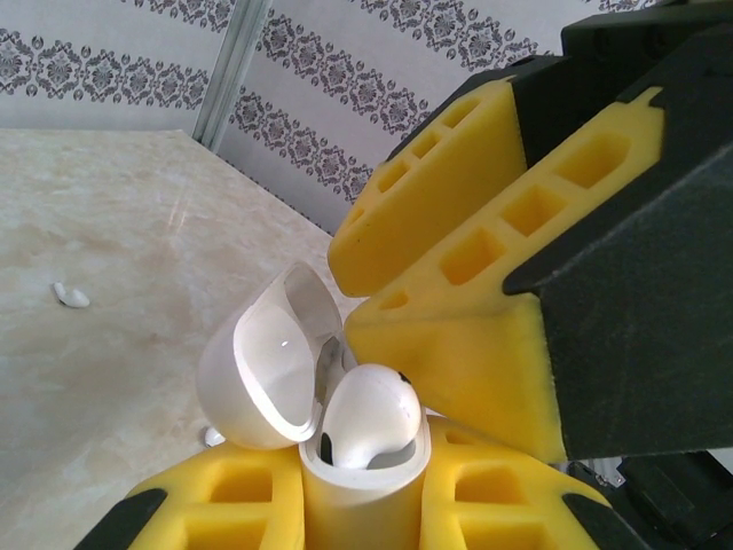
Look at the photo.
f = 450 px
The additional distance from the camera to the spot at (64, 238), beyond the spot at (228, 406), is 35.1 centimeters.
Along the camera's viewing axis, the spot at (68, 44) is 53.7 centimeters out.
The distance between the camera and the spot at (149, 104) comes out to 69.1 centimeters.
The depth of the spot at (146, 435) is 30.0 centimeters.
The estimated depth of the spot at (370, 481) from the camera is 6.5 centimeters.
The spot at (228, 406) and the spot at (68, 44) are 65.2 centimeters apart.
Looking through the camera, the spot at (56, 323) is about 33.7 centimeters away.
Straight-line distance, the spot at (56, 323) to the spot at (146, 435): 11.7 centimeters.
